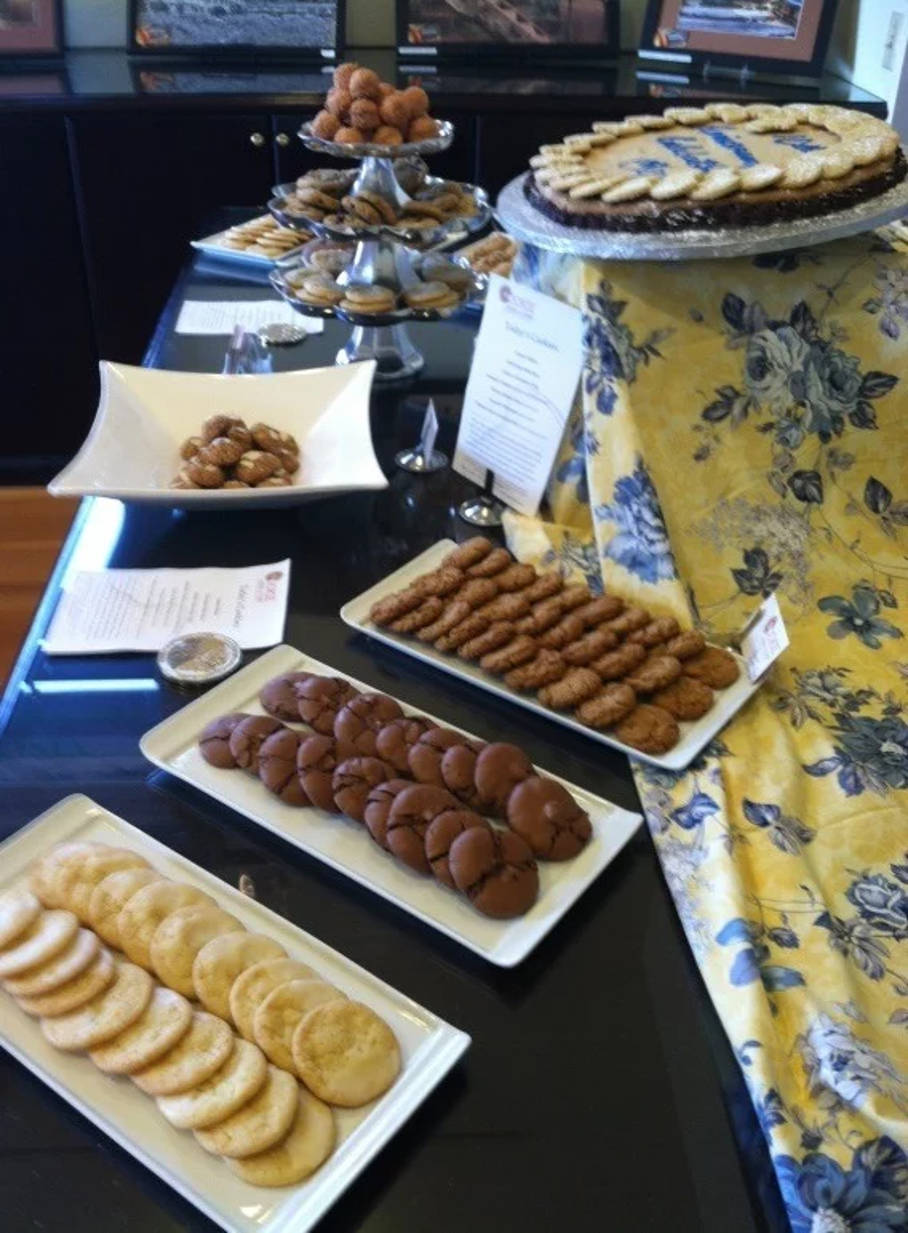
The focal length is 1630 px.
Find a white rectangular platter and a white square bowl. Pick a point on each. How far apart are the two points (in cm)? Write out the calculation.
White rectangular platter: pixel (357, 843), depth ≈ 117.9 cm
White square bowl: pixel (192, 399), depth ≈ 163.8 cm
Difference across the image ≈ 43.0 cm
Depth difference = 163.8 - 117.9 = 45.9 cm
Distance = sqrt(difference across the image^2 + depth difference^2) = sqrt(43.0^2 + 45.9^2) = 62.9 cm
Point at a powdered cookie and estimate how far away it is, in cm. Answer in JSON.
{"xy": [103, 1013], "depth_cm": 105.8}
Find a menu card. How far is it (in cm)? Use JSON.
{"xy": [168, 610], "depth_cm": 140.0}
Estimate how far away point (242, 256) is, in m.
2.113
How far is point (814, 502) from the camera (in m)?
1.416
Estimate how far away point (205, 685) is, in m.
1.321
